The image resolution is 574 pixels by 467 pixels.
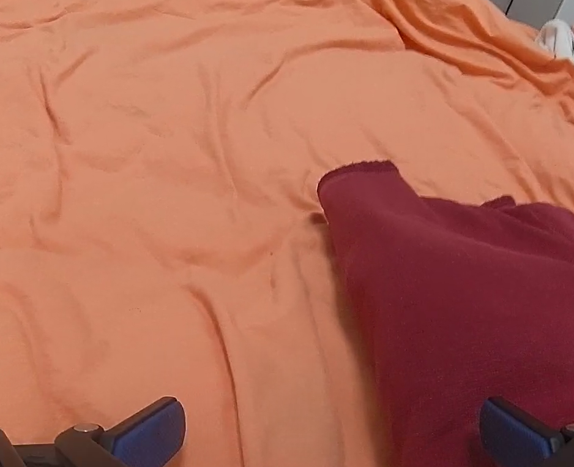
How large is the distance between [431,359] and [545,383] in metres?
0.05

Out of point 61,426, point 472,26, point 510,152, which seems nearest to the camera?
point 61,426

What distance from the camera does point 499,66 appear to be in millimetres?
801

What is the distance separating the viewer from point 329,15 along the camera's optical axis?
77.9cm

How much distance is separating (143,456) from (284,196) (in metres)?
0.28

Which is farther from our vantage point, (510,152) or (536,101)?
(536,101)

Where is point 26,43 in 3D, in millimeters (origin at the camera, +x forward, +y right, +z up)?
(524, -366, 273)

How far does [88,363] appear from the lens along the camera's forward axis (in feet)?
0.59

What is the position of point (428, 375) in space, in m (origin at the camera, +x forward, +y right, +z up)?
(0.166, 0.055, -0.055)

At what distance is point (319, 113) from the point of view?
1.645 ft

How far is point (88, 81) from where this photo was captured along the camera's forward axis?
46.7 cm

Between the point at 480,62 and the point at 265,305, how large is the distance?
0.77m

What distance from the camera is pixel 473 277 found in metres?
0.19

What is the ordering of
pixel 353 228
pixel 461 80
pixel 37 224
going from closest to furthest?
pixel 353 228
pixel 37 224
pixel 461 80

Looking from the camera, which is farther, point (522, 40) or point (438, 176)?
point (522, 40)

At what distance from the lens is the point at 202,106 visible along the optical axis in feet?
1.52

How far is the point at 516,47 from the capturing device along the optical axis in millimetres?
813

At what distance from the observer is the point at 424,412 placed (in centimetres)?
15.8

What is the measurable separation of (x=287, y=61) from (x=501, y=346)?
20.72 inches

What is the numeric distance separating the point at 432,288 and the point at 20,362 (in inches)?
7.16

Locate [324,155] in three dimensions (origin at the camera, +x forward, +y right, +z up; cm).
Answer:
(43.8, 3.5, 7.6)

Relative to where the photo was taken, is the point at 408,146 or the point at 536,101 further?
the point at 536,101
